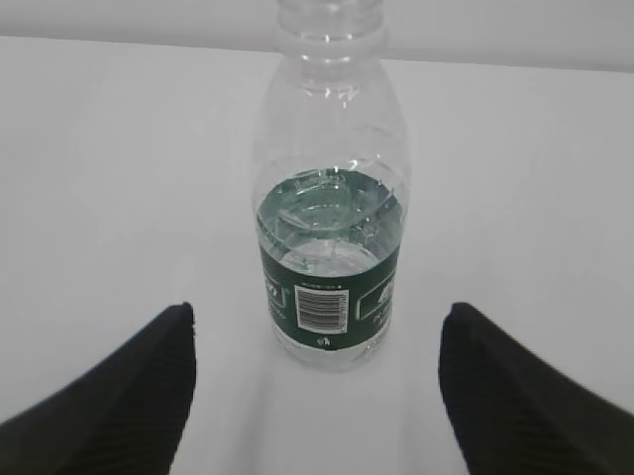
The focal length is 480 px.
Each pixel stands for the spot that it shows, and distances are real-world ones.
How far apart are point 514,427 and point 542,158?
0.30m

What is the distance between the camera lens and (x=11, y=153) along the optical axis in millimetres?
366

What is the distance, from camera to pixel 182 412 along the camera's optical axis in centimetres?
10.9

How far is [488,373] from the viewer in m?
0.09

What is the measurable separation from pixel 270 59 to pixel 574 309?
33.0cm

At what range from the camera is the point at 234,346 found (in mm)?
250

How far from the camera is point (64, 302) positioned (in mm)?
272

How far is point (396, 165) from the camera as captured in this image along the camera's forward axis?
1.134 feet

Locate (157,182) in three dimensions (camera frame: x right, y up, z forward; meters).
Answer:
(-0.113, 0.026, 0.339)

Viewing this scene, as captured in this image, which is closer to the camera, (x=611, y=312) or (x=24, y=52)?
(x=611, y=312)

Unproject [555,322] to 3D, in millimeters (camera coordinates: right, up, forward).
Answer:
(122, -53, 254)

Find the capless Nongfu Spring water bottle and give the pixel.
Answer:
(331, 228)

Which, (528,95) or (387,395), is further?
(528,95)

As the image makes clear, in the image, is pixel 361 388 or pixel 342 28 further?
pixel 342 28

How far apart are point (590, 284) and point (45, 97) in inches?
17.13

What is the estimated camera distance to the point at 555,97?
0.40m

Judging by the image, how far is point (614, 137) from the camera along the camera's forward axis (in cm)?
36.0

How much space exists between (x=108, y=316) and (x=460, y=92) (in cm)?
31.6
